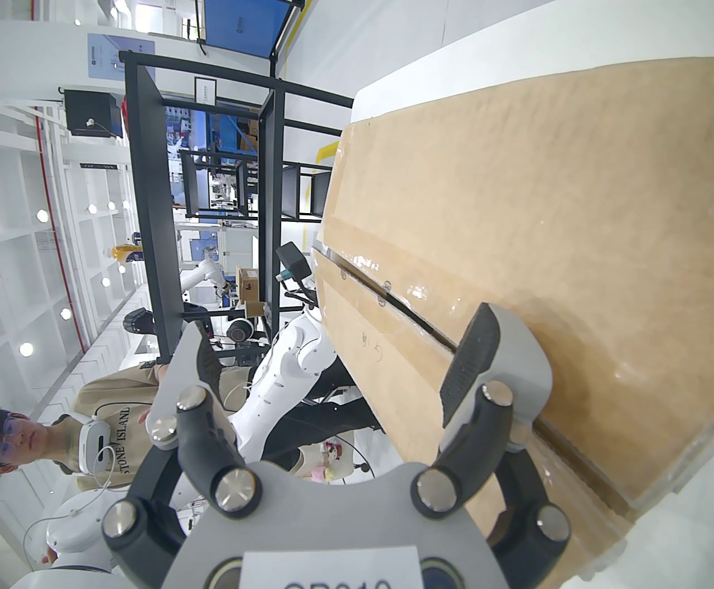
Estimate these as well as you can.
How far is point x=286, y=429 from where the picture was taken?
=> About 88.3 centimetres
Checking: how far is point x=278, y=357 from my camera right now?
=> About 49.7 centimetres
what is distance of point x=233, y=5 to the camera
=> About 260.5 centimetres
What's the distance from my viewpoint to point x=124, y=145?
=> About 381.0 centimetres
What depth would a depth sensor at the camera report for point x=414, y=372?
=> About 16.8 centimetres
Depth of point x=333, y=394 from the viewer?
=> About 106.5 centimetres
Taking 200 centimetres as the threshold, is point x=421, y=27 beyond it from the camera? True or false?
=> False
